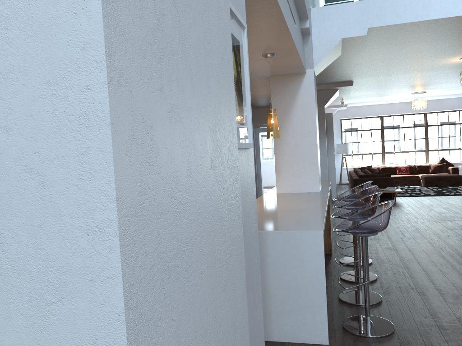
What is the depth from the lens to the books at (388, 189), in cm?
1029.3
